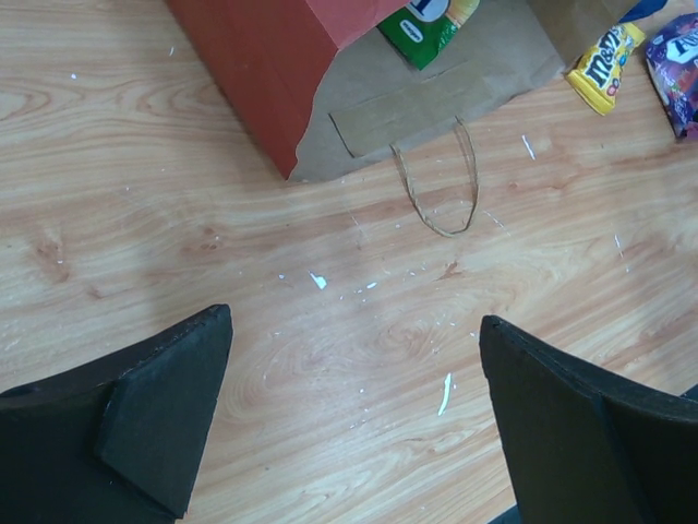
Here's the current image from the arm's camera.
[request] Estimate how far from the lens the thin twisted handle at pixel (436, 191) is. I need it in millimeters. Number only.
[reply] 366
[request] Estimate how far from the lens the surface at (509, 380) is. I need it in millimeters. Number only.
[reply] 119
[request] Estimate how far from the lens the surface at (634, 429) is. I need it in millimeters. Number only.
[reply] 66
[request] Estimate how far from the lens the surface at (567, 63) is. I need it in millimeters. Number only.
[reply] 383
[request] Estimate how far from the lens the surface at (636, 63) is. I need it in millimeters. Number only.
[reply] 502
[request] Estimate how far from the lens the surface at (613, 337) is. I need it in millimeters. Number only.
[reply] 425
